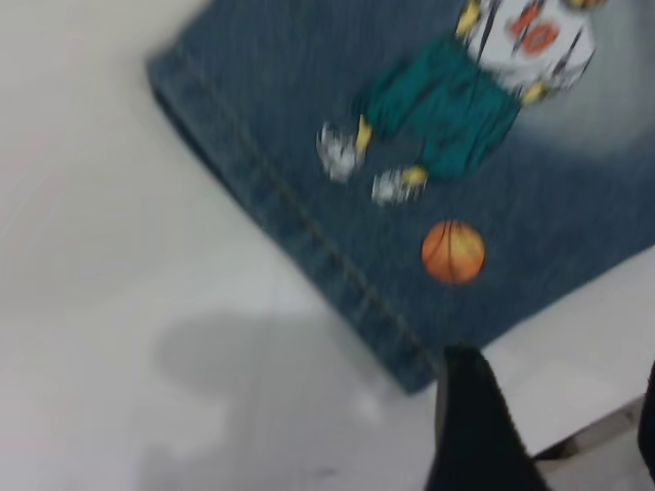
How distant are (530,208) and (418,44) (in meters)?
0.090

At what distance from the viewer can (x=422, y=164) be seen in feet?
0.923

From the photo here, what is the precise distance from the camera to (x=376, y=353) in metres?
0.266

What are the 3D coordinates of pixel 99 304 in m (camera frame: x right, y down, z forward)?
(-0.097, 0.021, 0.261)

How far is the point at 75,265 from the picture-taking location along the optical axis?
0.856 feet

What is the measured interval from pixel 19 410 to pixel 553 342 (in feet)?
0.752

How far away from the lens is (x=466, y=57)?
28.6 cm

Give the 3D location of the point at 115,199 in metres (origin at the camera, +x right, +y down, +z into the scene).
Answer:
(-0.092, -0.022, 0.266)

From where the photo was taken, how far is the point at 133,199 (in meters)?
0.267

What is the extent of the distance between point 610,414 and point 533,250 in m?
0.084

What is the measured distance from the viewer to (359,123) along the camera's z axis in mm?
280

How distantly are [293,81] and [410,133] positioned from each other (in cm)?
5.7

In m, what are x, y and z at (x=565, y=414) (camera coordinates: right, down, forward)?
(0.105, 0.073, 0.286)

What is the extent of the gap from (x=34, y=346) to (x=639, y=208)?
0.268 m

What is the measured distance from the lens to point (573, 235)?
0.934 feet

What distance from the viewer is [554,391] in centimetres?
28.7

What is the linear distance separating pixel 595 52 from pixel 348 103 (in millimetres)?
120

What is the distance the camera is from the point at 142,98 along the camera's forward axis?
27.3cm
